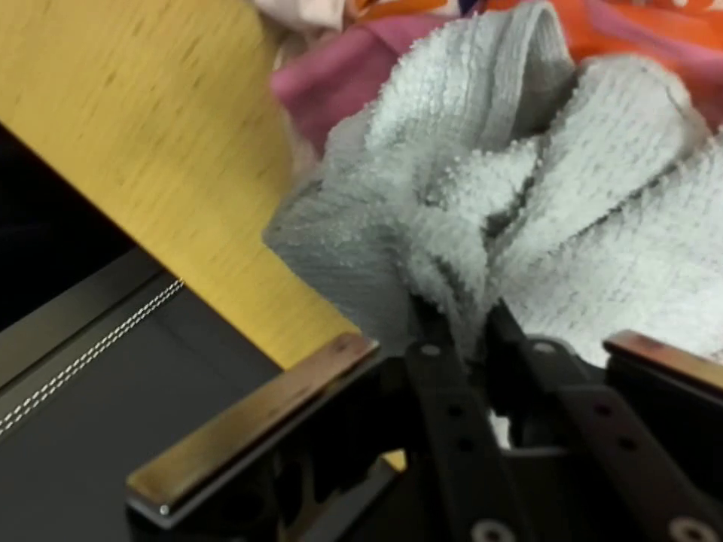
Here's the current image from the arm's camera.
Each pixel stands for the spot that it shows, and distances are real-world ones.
The distance from pixel 204,159 to pixel 305,338 is 14.2 centimetres.
Looking through the camera, pixel 235,204 is about 36.8 centimetres away.
The estimated depth of pixel 51,443 from the camera is 32.3 centimetres.
The camera's distance to pixel 228,269 comes out to 39.3 centimetres.
Of the pair pixel 578,158 and pixel 228,89, the one farther out is pixel 228,89.
In this image, the depth of pixel 305,338 is roughly 40.0 centimetres.
The camera sees pixel 204,159 at a depth of 35.9 centimetres.
From pixel 578,158 to pixel 51,443 it is 32.4 centimetres.
